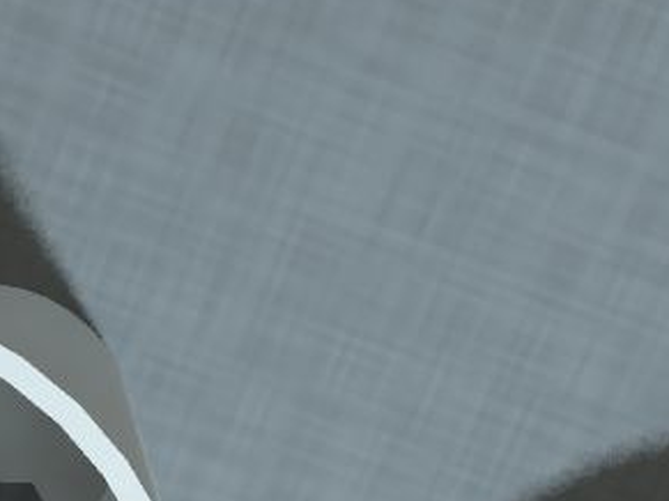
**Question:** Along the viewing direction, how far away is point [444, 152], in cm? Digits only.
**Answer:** 19.0

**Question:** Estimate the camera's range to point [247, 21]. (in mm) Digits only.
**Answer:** 181

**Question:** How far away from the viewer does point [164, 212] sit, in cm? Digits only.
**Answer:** 18.2

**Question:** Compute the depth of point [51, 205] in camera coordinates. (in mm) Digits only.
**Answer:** 179

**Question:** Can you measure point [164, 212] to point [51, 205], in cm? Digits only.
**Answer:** 2.3

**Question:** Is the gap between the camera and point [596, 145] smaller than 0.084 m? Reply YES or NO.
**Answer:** NO

